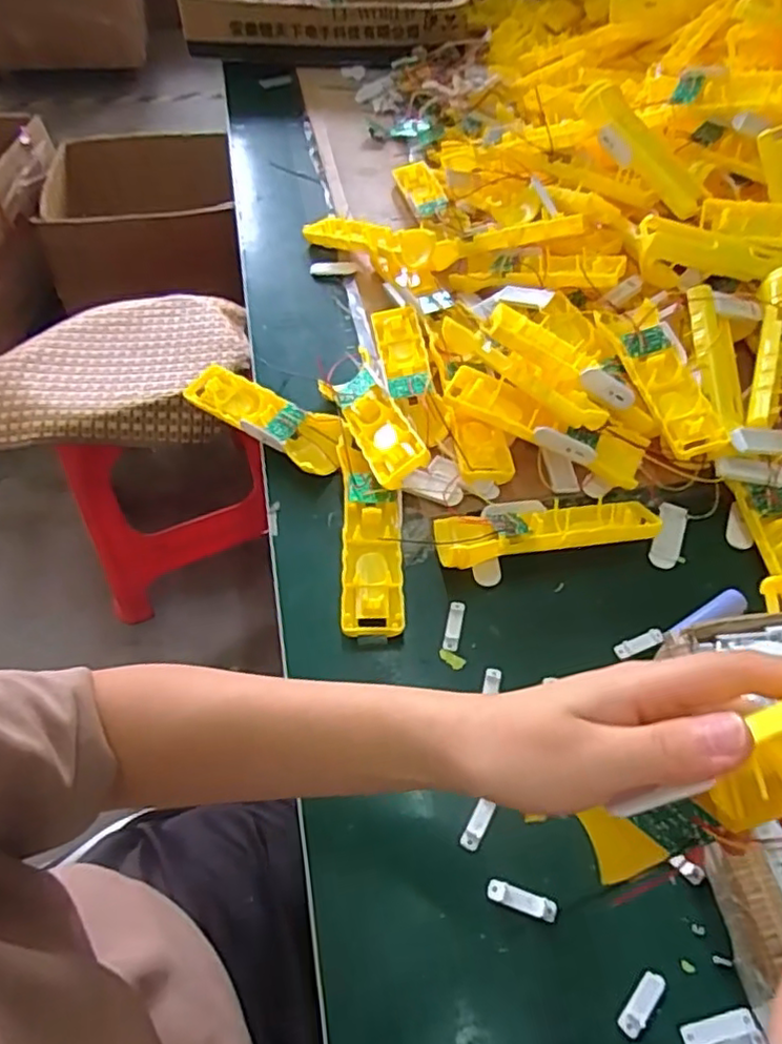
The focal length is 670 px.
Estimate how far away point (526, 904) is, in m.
0.366
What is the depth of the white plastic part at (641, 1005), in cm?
34.1
